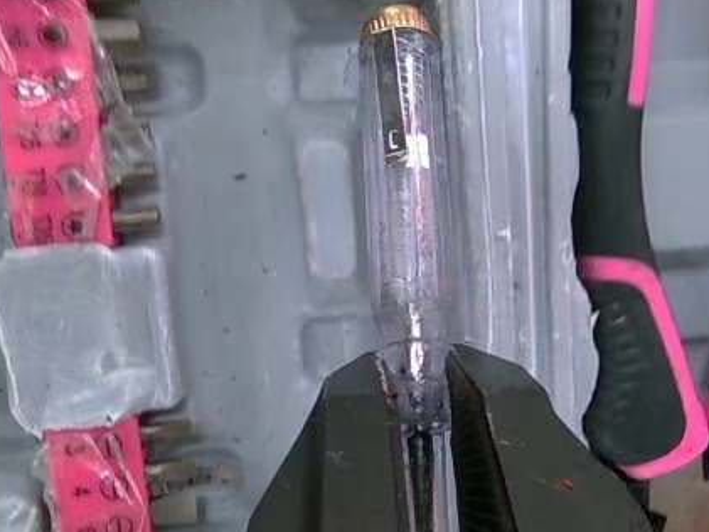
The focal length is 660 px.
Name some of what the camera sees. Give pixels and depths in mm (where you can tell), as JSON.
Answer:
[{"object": "pliers", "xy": [612, 319], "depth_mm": 121}, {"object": "clear tester screwdriver", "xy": [403, 197]}]

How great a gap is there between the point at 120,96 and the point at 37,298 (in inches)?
1.46

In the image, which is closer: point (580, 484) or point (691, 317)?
point (580, 484)

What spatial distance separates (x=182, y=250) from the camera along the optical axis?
12.3 centimetres

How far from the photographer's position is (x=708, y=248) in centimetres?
12.9

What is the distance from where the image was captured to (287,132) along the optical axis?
12.3 centimetres

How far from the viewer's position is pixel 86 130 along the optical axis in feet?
0.367

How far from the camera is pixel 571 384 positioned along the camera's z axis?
0.393ft

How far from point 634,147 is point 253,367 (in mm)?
81

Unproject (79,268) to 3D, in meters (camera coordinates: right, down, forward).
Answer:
(-0.047, 0.001, 0.112)

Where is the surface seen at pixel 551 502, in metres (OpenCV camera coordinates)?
(0.019, 0.023, 0.061)

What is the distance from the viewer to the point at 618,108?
0.389 ft

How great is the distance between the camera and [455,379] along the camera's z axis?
9.2cm

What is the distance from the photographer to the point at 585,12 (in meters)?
0.119

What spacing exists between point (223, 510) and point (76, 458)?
0.029 m

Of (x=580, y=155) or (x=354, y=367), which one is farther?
(x=580, y=155)

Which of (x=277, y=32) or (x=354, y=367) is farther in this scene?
(x=277, y=32)

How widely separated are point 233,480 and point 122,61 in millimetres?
80
